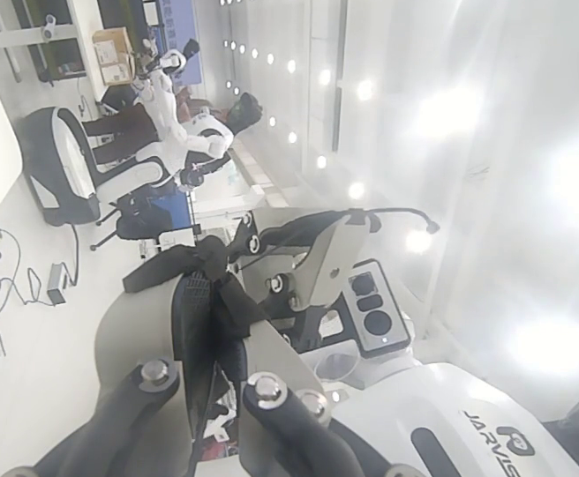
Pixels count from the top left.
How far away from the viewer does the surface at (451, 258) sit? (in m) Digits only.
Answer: 4.60
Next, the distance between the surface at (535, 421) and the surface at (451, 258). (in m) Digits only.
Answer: 4.37
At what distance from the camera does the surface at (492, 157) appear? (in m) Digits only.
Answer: 4.17
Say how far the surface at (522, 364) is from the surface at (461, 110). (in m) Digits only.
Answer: 2.50
